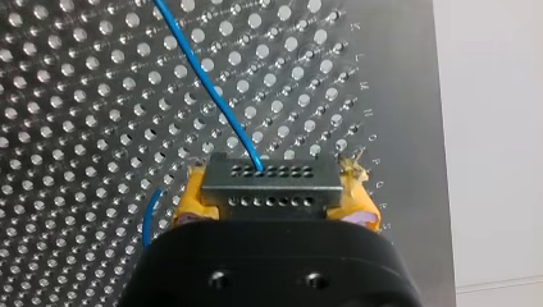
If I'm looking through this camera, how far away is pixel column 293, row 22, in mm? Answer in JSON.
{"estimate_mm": 255}
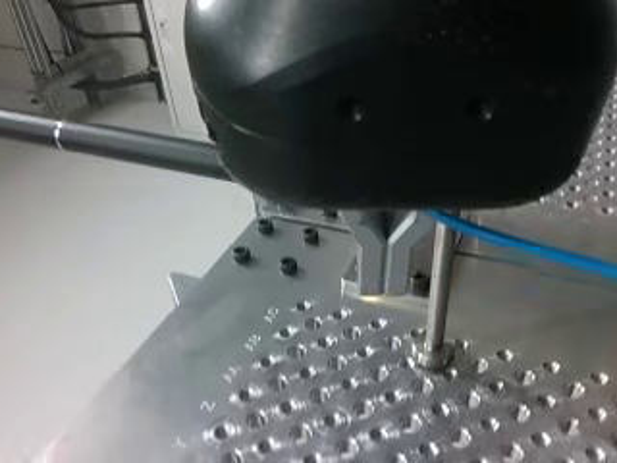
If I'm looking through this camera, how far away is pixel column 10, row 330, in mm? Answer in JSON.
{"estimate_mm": 1360}
